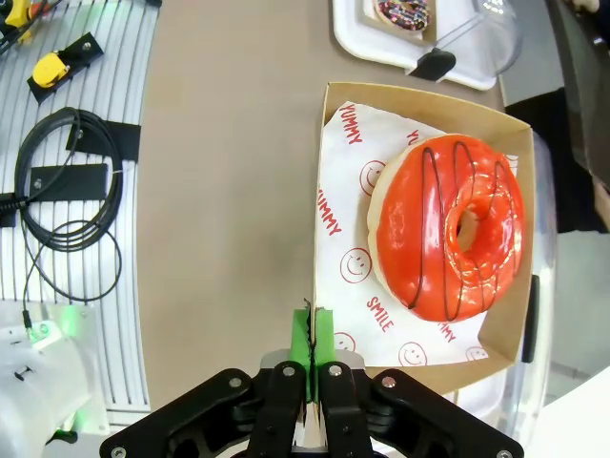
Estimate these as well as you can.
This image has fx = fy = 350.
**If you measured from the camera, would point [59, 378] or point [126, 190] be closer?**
point [59, 378]

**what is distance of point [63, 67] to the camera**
43.6cm

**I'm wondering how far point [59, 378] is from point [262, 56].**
53.6cm

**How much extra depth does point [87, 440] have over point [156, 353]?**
7.1cm

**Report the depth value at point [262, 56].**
42.1cm

